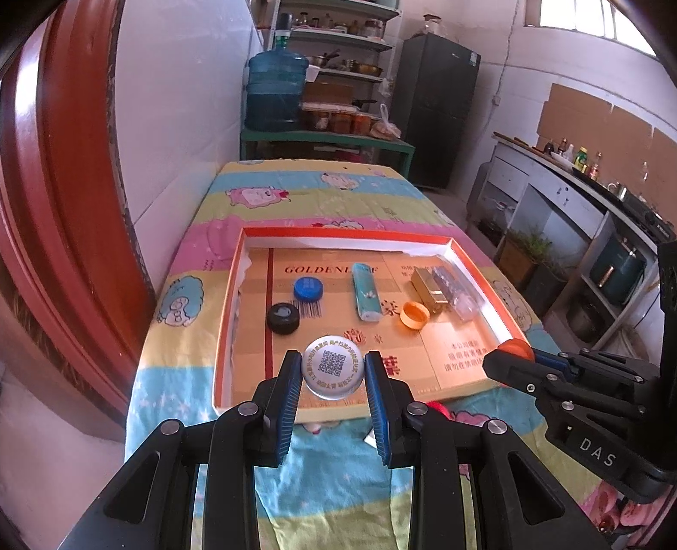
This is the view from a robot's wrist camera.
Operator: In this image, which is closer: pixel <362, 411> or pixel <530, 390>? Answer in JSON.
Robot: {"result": "pixel <530, 390>"}
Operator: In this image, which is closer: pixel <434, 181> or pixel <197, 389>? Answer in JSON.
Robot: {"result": "pixel <197, 389>"}
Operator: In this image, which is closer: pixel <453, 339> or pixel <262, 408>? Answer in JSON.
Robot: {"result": "pixel <262, 408>"}
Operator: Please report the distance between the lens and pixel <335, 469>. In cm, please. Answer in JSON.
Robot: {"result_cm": 15.0}
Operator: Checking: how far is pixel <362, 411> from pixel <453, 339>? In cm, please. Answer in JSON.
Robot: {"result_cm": 14.1}
